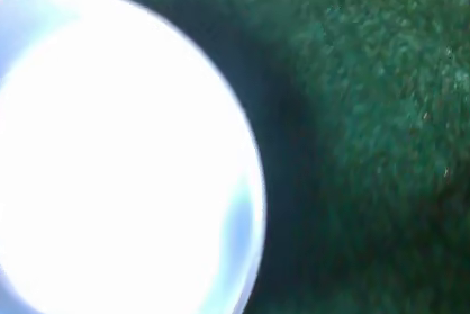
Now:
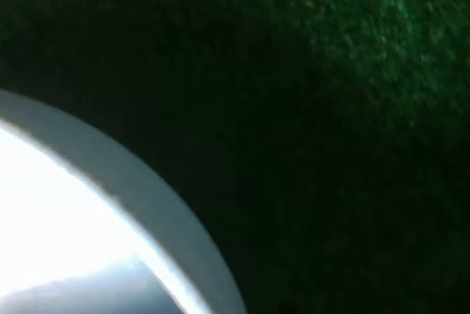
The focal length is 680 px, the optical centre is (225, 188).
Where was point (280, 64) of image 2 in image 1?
[302, 28]
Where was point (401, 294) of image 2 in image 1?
[392, 202]
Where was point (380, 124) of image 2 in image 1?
[374, 71]
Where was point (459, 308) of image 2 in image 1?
[436, 214]
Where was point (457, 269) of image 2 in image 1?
[433, 182]
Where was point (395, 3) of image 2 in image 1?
out of view
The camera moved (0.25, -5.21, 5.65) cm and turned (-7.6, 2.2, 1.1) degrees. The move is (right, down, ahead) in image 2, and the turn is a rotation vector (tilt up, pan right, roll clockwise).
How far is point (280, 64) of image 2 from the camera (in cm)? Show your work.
Same point in image 1: (302, 28)
Lens distortion: small
With the camera's turn undone = (302, 28) rotated by (7.6, -2.2, -1.1) degrees = (274, -71)
Parallax in y = -71 - 64 = -135 px
Pixels from centre = -71 - 188 = -259 px
Depth = (focal length · move down - pixels from centre · move ahead) / parallax = (680 · (-5.21) - (-259) · 5.65) / (-135) = (-3542.8 - (-1463.35)) / (-135) = -2079.45 / (-135) = 15.4 cm
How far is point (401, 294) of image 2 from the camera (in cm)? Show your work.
Same point in image 1: (392, 202)
Lens distortion: small
With the camera's turn undone = (392, 202) rotated by (7.6, -2.2, -1.1) degrees = (365, 109)
Parallax in y = 109 - 294 = -185 px
Pixels from centre = 109 - 188 = -79 px
Depth = (focal length · move down - pixels from centre · move ahead) / parallax = (680 · (-5.21) - (-79) · 5.65) / (-185) = (-3542.8 - (-446.35)) / (-185) = -3096.45 / (-185) = 16.7 cm
